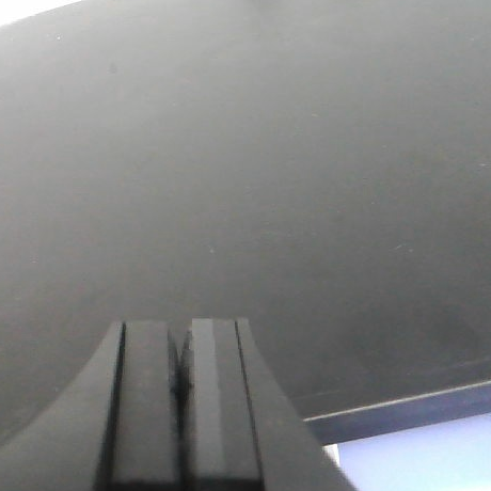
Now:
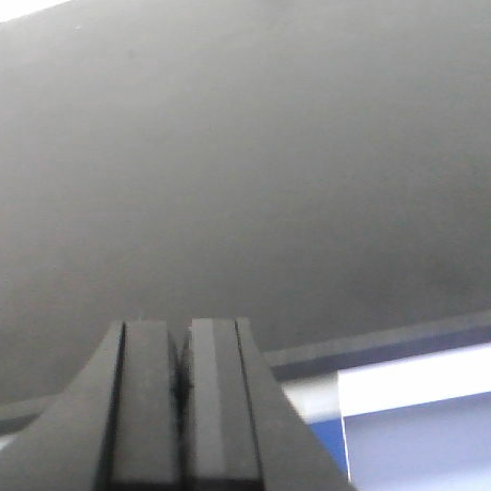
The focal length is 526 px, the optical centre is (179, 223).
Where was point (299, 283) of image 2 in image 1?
[289, 333]
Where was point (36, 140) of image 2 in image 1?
[12, 162]
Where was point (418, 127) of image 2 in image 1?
[415, 153]
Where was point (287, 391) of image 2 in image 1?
hidden
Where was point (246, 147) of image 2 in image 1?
[232, 174]
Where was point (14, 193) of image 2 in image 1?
out of view
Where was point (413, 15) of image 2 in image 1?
[406, 27]
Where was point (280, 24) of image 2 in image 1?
[268, 36]
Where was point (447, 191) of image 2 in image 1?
[448, 227]
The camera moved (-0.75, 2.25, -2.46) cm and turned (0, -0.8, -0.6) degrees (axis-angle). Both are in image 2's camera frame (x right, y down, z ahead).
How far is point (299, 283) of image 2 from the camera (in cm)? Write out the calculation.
In image 1: (289, 333)
Lens distortion: small
Without the rotation = (289, 333) rotated by (0, 0.8, 0.6) degrees = (296, 335)
Disparity in y = 335 - 283 = 52 px
Pixels from centre = 335 - 223 = 112 px
Depth = (focal length * move down - pixels from centre * move ahead) / disparity = (526 * 2.25 - 112 * (-2.46)) / 52 = (1183.5 - (-275.52)) / 52 = 1459.02 / 52 = 28.1 cm
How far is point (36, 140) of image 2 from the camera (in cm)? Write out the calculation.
In image 1: (12, 162)
Lens distortion: small
Without the rotation = (12, 162) rotated by (0, 0.8, 0.6) degrees = (21, 161)
Disparity in y = 161 - 140 = 21 px
Pixels from centre = 161 - 223 = -62 px
Depth = (focal length * move down - pixels from centre * move ahead) / disparity = (526 * 2.25 - (-62) * (-2.46)) / 21 = (1183.5 - 152.52) / 21 = 1030.98 / 21 = 49.1 cm
